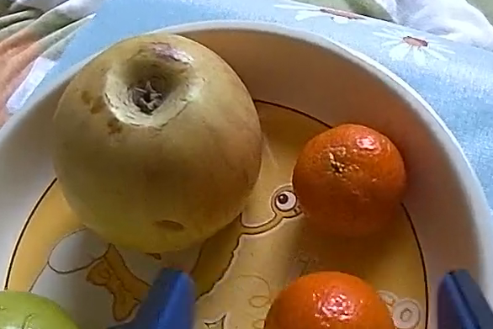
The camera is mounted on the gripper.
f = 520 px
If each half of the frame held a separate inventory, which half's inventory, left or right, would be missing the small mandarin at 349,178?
left

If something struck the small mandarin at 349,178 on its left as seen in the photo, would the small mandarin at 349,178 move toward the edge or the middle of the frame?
the edge

